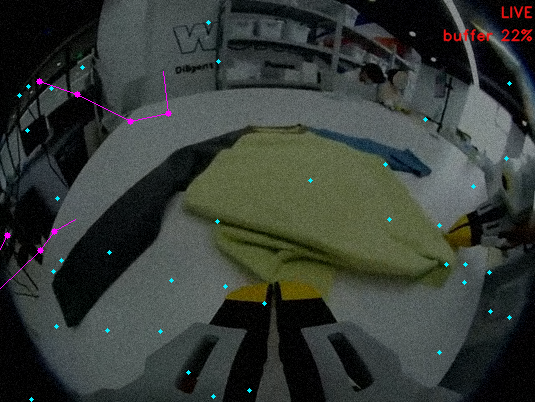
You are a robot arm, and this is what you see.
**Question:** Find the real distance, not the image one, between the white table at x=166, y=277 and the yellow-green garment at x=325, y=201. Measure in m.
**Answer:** About 0.179 m.

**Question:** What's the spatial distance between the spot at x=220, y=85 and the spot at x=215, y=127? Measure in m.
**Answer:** About 2.210 m.

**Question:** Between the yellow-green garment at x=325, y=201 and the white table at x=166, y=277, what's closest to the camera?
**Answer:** The white table.

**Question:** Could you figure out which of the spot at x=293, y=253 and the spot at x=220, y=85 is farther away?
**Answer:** The spot at x=220, y=85.

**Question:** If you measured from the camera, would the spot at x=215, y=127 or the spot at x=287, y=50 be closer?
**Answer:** The spot at x=215, y=127.

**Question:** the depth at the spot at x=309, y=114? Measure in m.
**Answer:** About 0.500 m.

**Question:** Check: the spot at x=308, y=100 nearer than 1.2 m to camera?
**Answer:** Yes.

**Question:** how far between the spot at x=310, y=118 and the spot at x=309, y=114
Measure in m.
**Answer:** About 0.049 m.

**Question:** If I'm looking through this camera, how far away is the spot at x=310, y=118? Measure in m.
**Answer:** About 0.464 m.

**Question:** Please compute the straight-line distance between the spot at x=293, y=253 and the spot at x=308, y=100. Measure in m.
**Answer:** About 0.758 m.

